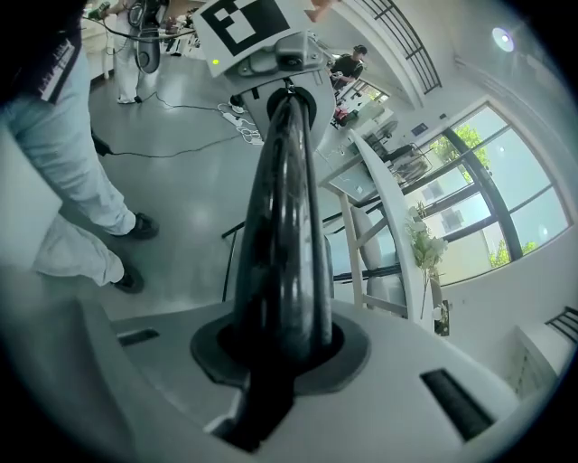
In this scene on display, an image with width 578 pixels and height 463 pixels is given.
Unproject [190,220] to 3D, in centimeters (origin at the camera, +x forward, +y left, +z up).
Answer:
(74.5, 61.2, 5.1)

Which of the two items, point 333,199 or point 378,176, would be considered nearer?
point 378,176

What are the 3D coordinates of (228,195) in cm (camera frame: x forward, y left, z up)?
(96.0, 44.2, 24.4)

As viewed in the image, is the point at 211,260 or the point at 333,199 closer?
the point at 211,260

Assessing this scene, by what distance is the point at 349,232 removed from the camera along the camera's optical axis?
2.596 ft

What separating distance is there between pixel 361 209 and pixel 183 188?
4.266ft

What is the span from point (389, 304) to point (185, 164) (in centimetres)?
154.9

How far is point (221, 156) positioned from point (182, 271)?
0.95 meters

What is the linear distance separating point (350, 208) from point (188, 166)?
4.037 ft

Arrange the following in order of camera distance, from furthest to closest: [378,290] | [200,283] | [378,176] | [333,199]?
1. [333,199]
2. [378,290]
3. [200,283]
4. [378,176]

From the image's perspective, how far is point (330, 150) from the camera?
251.1cm

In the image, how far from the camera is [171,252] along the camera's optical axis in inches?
24.50

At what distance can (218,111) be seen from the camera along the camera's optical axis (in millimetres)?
1217

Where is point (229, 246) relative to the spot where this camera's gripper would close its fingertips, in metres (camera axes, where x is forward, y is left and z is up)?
(0.739, 0.372, -0.066)

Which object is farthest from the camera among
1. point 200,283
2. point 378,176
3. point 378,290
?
point 378,290

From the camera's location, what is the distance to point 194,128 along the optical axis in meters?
0.97

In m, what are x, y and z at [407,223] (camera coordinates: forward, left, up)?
(0.399, -0.435, 0.016)

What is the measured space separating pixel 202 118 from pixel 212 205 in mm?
1102

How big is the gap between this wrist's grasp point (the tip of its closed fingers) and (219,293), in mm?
791

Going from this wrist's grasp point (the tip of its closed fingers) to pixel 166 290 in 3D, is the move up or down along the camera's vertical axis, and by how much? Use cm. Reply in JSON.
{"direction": "down", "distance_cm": 28.2}

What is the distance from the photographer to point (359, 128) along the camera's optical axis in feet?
12.79

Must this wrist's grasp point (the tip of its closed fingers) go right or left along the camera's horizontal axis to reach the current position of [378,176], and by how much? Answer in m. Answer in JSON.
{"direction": "right", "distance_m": 0.330}

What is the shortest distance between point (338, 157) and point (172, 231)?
2958mm

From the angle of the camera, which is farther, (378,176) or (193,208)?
(193,208)

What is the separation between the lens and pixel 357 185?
2.46 meters

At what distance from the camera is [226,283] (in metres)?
0.74

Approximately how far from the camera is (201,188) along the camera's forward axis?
2.797 ft
